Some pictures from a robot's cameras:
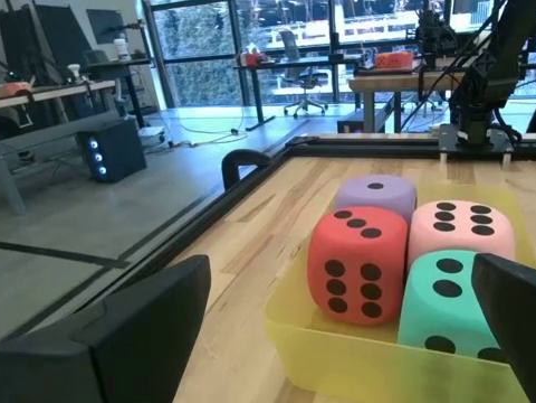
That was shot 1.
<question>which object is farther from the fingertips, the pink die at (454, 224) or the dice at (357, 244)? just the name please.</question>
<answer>the pink die</answer>
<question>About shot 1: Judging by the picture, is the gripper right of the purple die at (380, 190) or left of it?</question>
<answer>left</answer>
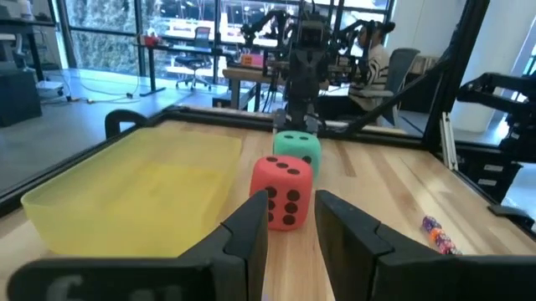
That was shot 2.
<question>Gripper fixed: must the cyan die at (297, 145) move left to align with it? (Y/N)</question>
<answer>Y</answer>
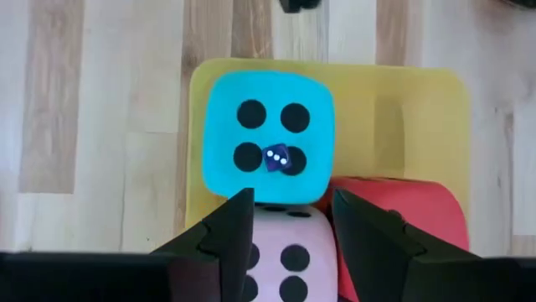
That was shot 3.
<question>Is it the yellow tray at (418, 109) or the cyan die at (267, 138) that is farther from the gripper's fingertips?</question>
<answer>the yellow tray</answer>
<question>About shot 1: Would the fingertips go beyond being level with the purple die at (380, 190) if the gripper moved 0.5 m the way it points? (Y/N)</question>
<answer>Y</answer>
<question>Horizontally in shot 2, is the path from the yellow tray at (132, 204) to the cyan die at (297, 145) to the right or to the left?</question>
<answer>right</answer>
